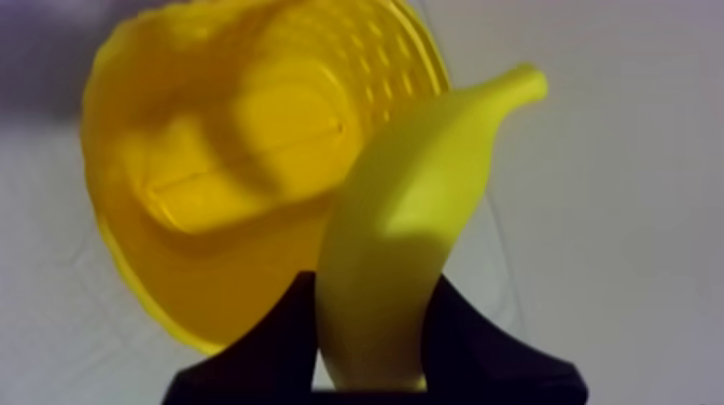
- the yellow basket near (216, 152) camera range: 300mm.
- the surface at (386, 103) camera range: 318mm.
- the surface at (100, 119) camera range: 179mm.
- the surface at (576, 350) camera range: 523mm.
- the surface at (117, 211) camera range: 214mm.
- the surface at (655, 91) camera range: 289mm.
